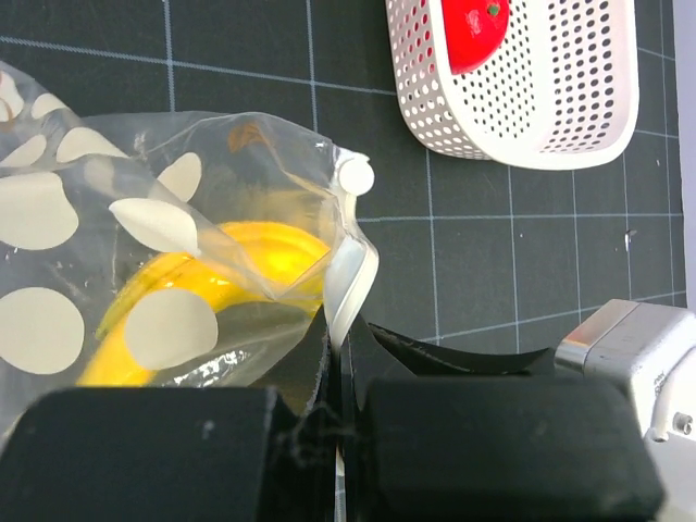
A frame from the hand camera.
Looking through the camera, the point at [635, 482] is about 3 centimetres away.
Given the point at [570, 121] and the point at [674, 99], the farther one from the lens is the point at [674, 99].
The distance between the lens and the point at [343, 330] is 12 centimetres.
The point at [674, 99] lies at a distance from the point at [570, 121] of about 30 centimetres.
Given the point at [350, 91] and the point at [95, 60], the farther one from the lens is the point at [350, 91].
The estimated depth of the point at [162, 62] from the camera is 28 centimetres.
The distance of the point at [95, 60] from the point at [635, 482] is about 32 centimetres.
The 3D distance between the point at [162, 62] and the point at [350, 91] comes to 14 centimetres.
